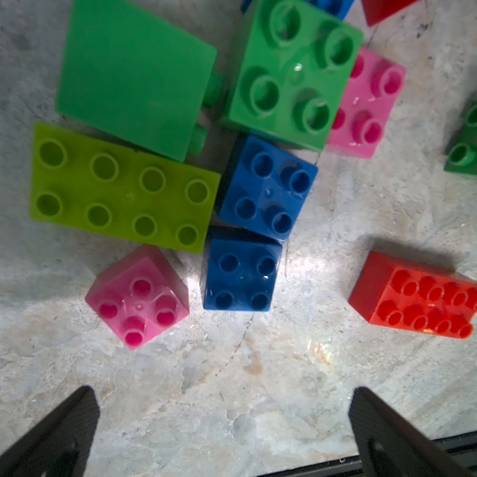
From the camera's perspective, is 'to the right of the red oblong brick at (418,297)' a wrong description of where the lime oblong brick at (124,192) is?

yes

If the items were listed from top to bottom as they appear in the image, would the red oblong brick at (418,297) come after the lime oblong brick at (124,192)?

yes

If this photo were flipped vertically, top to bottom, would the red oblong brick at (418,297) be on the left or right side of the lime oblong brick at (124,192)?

right

